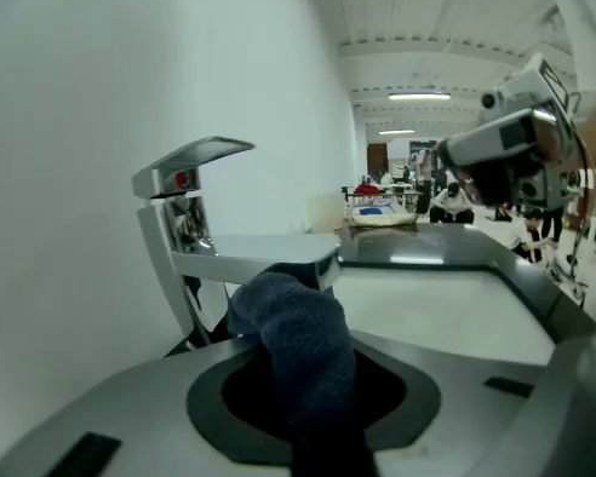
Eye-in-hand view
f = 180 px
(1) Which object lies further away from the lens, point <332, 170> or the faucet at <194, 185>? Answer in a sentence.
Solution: My answer is point <332, 170>.
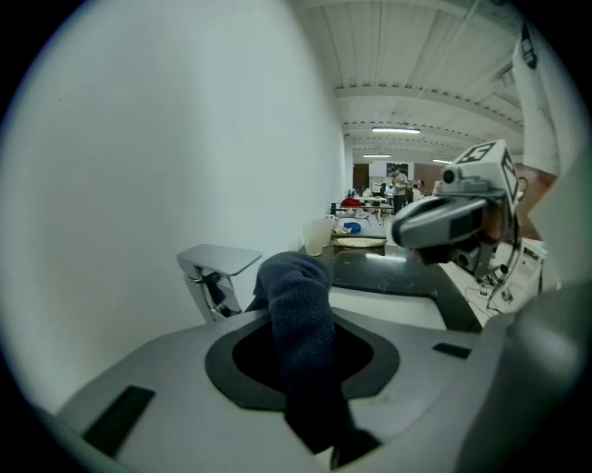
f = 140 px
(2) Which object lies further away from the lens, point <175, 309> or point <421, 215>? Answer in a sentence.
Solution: My answer is point <175, 309>.
